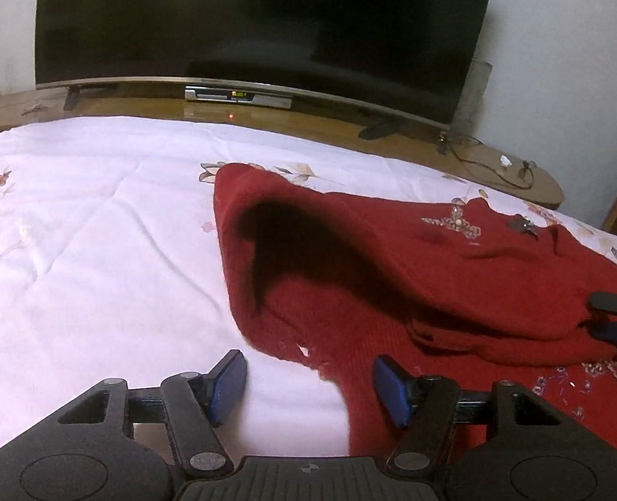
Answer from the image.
Looking from the camera, how much further away is pixel (x=333, y=215) than pixel (x=246, y=437)? I need it in centimetres. A rough figure will do.
about 3 cm
Looking from the camera, how much further away is pixel (x=448, y=24) than pixel (x=121, y=171)? I need it in centimetres. A rough figure will do.
about 37 cm
Looking from the camera, how much further away is pixel (x=266, y=48) than pixel (x=83, y=337)? I need it in centimetres. A rough figure will do.
about 57 cm
Distance of pixel (x=521, y=278) from the lens? I need it in centimetres. A rough figure will do.
about 22 cm
Determine the distance from pixel (x=246, y=437) to pixel (x=266, y=48). I need it in centimetres. A rough figure will do.
about 79 cm
